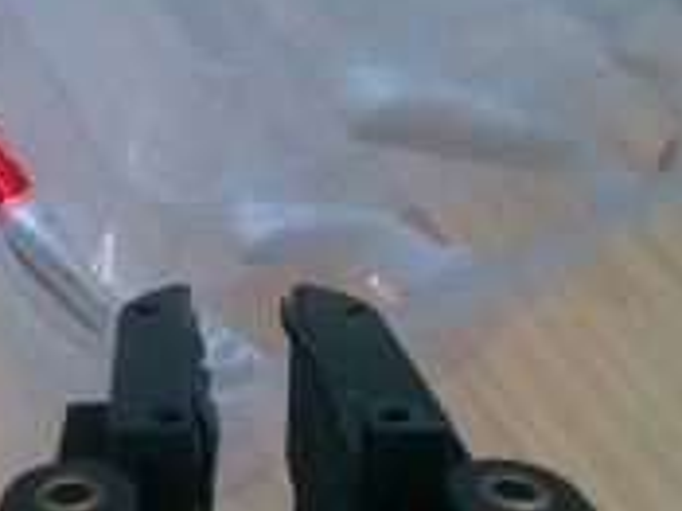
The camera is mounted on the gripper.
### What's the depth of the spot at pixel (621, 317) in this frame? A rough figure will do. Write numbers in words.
thirty-two centimetres

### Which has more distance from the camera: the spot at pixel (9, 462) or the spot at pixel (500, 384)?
the spot at pixel (500, 384)

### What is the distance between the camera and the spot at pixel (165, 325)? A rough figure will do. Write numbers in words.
ten centimetres

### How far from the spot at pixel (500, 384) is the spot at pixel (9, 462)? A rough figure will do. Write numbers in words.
fifteen centimetres

